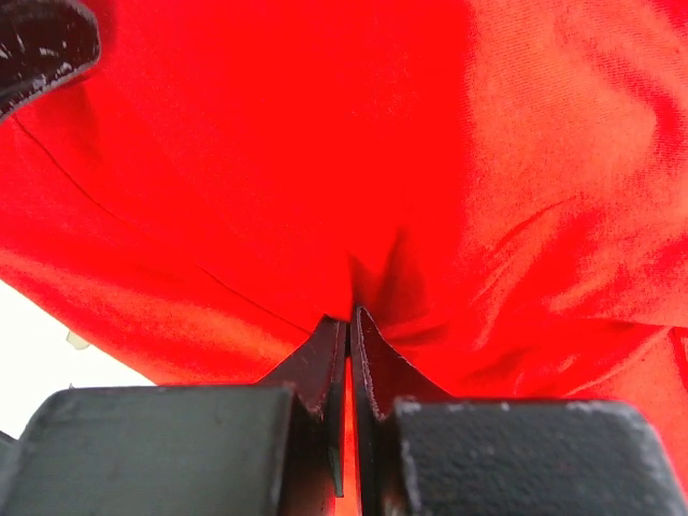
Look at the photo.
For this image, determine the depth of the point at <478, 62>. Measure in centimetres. 10.1
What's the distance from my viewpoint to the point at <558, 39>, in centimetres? 10.0
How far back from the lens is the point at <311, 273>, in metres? 0.135
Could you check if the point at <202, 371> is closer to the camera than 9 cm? No.
